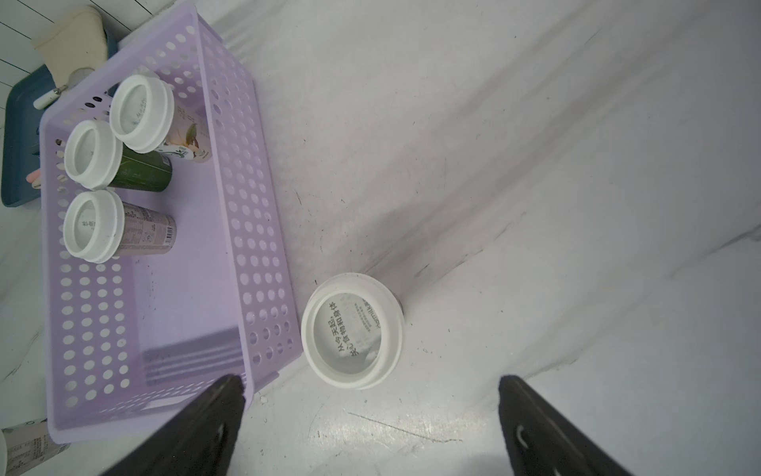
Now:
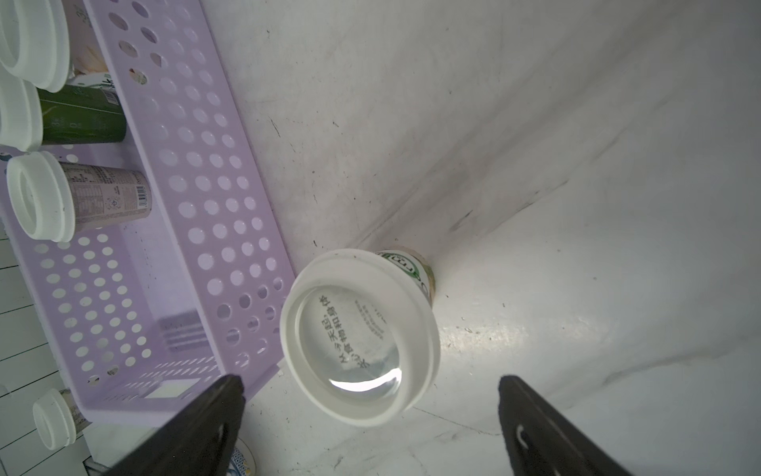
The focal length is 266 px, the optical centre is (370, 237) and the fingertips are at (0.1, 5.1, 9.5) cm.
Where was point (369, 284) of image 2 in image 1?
[366, 291]
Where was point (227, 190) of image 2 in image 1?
[261, 233]
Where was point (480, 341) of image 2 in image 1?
[434, 359]
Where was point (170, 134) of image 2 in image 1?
[233, 176]
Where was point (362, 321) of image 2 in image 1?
[358, 317]
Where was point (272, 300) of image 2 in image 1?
[279, 320]
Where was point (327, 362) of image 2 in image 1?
[329, 352]
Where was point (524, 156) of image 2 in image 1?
[459, 233]
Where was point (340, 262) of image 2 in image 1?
[348, 278]
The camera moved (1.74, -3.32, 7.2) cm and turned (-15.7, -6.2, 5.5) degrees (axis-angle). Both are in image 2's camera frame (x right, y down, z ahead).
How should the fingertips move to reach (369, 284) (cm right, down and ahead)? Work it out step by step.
In image 1: (366, 291)
Lens distortion: small
With the camera's turn undone = (366, 291) rotated by (15.7, 6.2, -5.5) degrees = (396, 216)
Parallax in y = 216 - 284 = -68 px
Pixels from centre = 216 - 237 = -21 px
Depth = (focal length × move down - pixels from centre × move ahead) / parallax = (266 × (-3.32) - (-21) × 7.2) / (-68) = (-883.12 - (-151.2)) / (-68) = -731.92 / (-68) = 10.8 cm
Right of the camera = (x - centre x) × depth / focal length = (369 - 370) × 10.8 / 266 = 0.0 cm
Down from the camera = (y - centre y) × depth / focal length = (284 - 237) × 10.8 / 266 = 1.9 cm
From the fingertips = (right, down, depth) - fingertips = (0.0, 1.9, 10.8) - (0.1, 5.1, 9.5) = (-0.1, -3.2, 1.3) cm
Between the fingers? no
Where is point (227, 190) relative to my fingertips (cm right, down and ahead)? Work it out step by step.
In image 1: (261, 233)
Lens distortion: small
With the camera's turn undone = (261, 233) rotated by (15.7, 6.2, -5.5) degrees = (287, 169)
Parallax in x = 287 - 227 = 60 px
Pixels from centre = 287 - 370 = -83 px
Depth = (focal length × move right - pixels from centre × move ahead) / parallax = (266 × 1.74 - (-83) × 7.2) / 60 = (462.84 - (-597.6)) / 60 = 1060.44 / 60 = 17.7 cm
Right of the camera ≈ -9.5 cm
Down from the camera ≈ -2.9 cm
From the fingertips = (right, down, depth) - fingertips = (-9.5, -2.9, 17.7) - (0.1, 5.1, 9.5) = (-9.6, -8.0, 8.2) cm
Between the fingers? no
